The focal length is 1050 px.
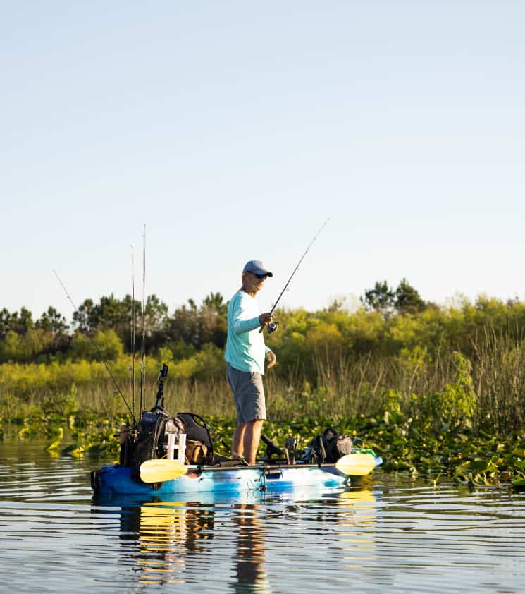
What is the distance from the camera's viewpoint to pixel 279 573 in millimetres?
6121

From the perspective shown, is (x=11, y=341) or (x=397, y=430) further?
(x=11, y=341)

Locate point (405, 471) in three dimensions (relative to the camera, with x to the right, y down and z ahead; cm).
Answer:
(172, 210, 1263)

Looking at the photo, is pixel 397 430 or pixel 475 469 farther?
pixel 397 430

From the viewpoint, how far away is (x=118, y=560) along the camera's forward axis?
6582 mm

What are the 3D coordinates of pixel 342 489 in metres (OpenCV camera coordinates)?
(0.83, 2.00, 10.92)

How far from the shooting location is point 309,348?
30.3 m

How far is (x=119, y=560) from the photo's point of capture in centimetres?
659

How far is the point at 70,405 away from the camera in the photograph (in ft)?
83.1

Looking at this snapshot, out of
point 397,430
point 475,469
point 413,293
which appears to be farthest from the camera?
point 413,293

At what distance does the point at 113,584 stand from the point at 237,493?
4.27 meters

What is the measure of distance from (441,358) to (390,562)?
19.1 metres

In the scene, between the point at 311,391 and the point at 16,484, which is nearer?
the point at 16,484

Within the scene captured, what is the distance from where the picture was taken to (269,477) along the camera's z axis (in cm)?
1032

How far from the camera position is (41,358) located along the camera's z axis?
170 feet

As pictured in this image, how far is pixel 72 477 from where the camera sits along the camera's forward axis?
12359 millimetres

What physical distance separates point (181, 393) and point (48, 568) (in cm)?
1638

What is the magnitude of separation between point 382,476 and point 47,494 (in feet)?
13.1

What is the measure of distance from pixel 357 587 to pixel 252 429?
4.69 m

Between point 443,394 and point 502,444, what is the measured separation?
2392 millimetres

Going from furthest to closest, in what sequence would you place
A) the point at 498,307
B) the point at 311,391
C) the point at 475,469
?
the point at 498,307, the point at 311,391, the point at 475,469

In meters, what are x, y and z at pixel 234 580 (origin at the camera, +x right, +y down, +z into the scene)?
(-0.16, 1.59, 5.90)

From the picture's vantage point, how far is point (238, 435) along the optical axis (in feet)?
34.4
